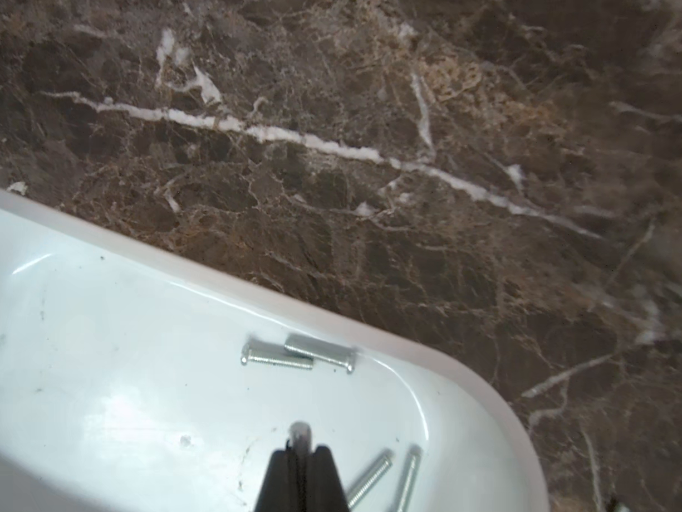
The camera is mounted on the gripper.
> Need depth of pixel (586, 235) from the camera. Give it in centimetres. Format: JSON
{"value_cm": 18.9}
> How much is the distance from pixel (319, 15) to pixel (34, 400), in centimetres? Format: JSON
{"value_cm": 22.4}
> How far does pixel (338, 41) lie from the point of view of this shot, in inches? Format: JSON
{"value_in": 7.3}
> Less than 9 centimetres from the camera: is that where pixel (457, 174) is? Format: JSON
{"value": false}
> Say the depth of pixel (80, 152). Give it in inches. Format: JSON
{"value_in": 6.8}
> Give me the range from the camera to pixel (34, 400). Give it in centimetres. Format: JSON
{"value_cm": 16.5}
